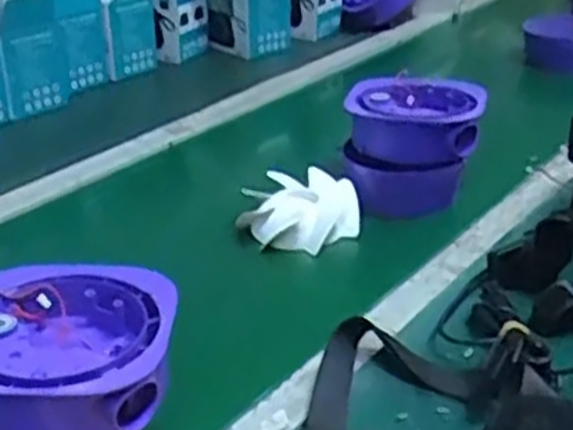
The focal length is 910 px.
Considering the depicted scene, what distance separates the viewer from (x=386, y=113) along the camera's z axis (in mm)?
921

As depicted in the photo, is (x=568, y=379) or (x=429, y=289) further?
(x=429, y=289)

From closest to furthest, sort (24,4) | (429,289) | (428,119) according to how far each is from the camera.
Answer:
(429,289)
(428,119)
(24,4)

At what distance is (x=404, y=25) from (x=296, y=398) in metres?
1.092

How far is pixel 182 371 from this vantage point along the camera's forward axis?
4.226 feet

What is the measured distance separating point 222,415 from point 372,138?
542 mm

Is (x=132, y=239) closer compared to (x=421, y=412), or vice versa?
(x=421, y=412)

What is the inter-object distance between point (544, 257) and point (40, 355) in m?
0.409

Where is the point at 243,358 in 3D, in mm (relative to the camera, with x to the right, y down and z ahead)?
(-62, 206, 1308)

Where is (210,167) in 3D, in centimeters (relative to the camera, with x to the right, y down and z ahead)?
(-11.3, -7.1, 135.0)

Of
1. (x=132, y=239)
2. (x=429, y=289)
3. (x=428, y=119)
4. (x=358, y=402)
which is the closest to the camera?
(x=358, y=402)

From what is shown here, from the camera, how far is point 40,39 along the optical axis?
3.874ft

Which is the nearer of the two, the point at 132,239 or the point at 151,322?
the point at 151,322

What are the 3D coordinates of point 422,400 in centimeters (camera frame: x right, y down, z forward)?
(9.4, 12.9, 63.2)

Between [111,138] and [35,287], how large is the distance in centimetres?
68.9

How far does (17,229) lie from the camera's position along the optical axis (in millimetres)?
1205

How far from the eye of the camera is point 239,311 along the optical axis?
4.264ft

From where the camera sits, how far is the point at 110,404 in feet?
1.714

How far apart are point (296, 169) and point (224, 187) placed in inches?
4.88

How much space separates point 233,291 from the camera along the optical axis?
4.263 feet

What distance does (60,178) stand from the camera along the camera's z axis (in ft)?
3.320

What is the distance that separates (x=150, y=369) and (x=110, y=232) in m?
0.730

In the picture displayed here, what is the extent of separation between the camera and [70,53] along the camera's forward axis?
121.8 centimetres
